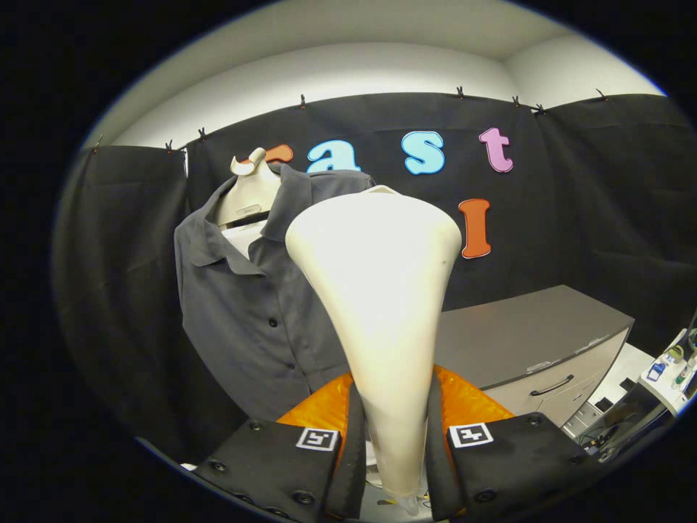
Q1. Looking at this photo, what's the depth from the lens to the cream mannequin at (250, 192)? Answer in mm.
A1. Roughly 400 mm

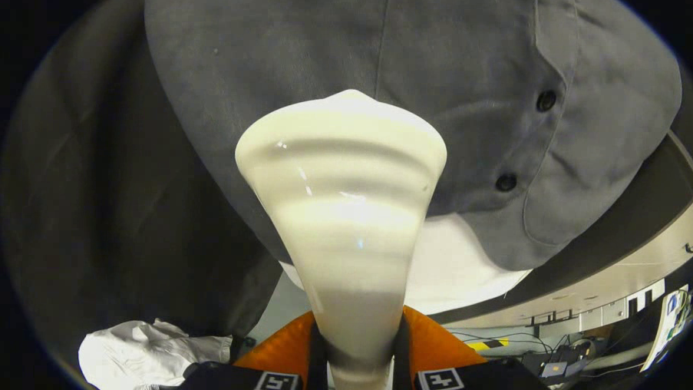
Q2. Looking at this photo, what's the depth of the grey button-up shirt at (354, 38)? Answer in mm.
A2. Roughly 95 mm

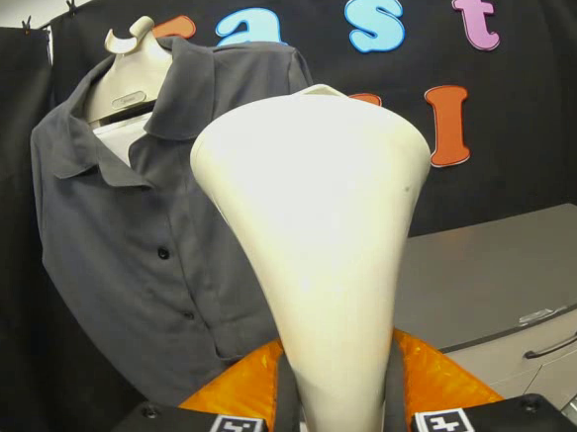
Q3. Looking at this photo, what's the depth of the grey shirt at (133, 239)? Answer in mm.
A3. Roughly 383 mm

